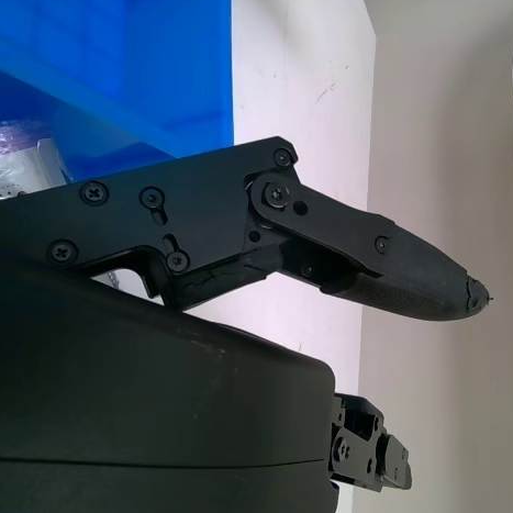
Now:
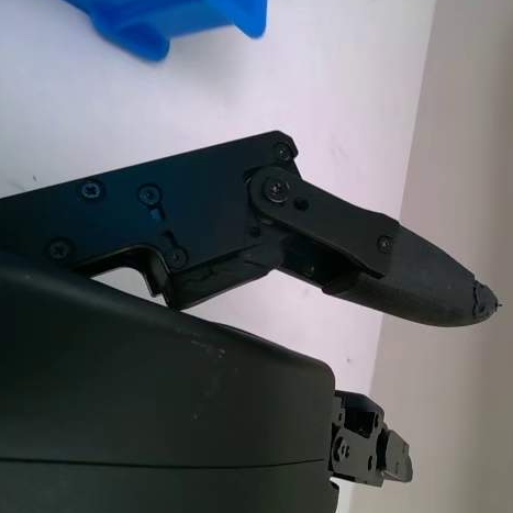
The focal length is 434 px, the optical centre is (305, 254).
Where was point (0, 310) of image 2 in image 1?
on the gripper
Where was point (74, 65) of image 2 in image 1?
hidden
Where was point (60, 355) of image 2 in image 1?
on the gripper
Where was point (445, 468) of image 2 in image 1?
out of view
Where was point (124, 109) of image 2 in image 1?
hidden
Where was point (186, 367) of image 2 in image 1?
on the gripper
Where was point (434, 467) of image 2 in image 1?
out of view
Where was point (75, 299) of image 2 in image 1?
on the gripper
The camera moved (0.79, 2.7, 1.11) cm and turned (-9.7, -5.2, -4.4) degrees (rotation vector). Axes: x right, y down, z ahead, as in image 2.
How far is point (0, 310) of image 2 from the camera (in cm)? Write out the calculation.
Same point in image 1: it moves with the camera, so can't triangulate
Estimated depth: about 5.0 cm
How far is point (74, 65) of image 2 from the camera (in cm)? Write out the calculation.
Same point in image 1: hidden, so can't triangulate
Estimated depth: about 19.2 cm
